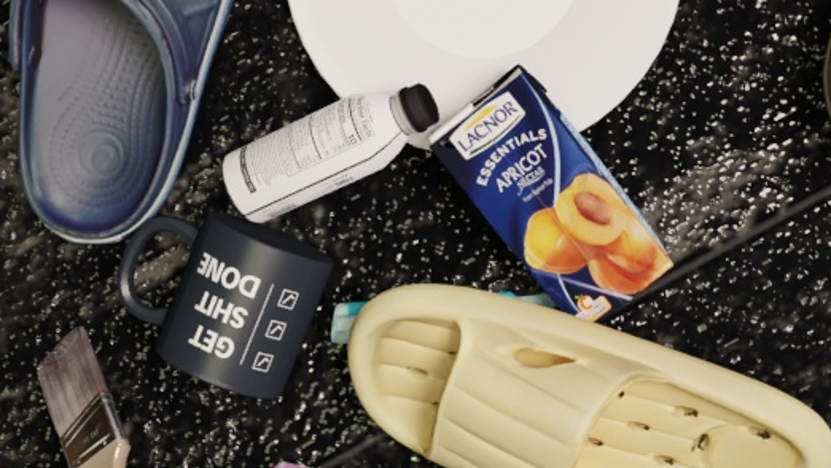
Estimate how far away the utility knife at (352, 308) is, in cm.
79.0
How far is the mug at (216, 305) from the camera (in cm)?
76.7
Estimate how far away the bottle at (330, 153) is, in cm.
75.7
